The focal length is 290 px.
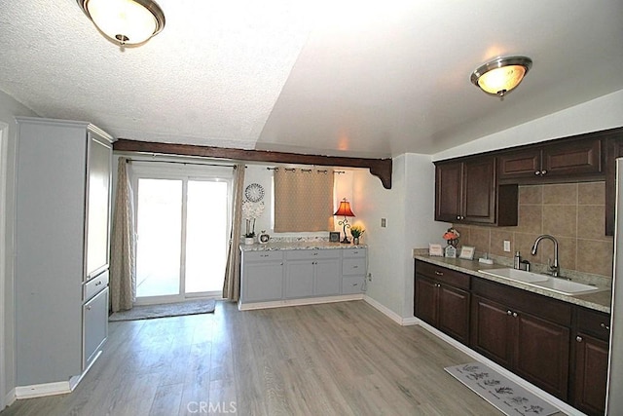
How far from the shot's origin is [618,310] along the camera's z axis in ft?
4.88

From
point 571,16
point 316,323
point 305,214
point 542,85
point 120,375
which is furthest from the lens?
point 305,214

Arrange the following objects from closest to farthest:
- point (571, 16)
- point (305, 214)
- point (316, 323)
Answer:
point (571, 16) → point (316, 323) → point (305, 214)

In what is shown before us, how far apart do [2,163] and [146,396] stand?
6.76 ft

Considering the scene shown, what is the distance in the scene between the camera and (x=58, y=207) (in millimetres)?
2287

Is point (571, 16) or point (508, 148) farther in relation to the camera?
point (508, 148)

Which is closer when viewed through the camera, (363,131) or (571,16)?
(571,16)

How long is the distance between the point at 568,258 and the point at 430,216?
1.55 meters

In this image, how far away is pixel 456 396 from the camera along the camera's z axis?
93.2 inches

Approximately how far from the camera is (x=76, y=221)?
2.34 m

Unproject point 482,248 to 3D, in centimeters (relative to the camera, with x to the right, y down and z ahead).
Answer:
(210, 50, 351)

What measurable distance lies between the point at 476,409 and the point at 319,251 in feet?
8.95

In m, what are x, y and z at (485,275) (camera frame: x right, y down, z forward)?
(1.72, 0.66, 2.82)

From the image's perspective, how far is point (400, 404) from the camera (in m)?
2.26

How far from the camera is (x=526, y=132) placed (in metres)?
2.79

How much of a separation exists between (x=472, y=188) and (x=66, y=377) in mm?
4298

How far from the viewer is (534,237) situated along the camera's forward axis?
291 cm

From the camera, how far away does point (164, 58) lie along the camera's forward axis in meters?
1.61

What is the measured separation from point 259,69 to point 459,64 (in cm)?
123

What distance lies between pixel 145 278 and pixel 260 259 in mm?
1842

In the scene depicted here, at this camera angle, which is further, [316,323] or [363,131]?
[316,323]

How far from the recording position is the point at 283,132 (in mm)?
2936

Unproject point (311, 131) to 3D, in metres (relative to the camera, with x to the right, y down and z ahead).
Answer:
(0.00, -0.78, 2.89)
